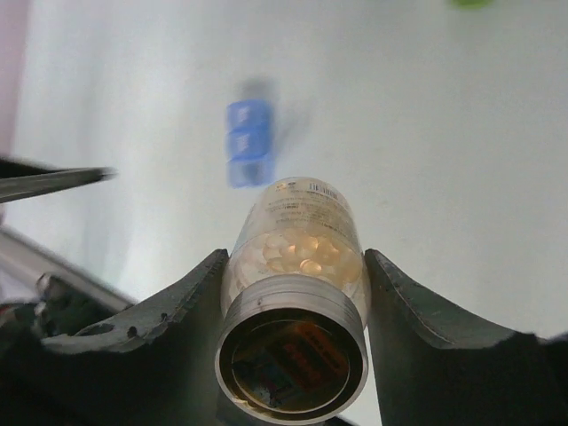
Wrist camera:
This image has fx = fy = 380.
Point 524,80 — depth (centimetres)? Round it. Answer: about 29 centimetres
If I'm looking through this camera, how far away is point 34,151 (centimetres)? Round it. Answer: about 61 centimetres
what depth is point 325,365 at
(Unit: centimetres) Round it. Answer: about 10 centimetres
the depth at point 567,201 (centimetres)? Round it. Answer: about 27 centimetres
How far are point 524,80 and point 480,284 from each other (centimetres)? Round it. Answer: about 16 centimetres
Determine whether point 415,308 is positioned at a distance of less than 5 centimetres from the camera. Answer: nope
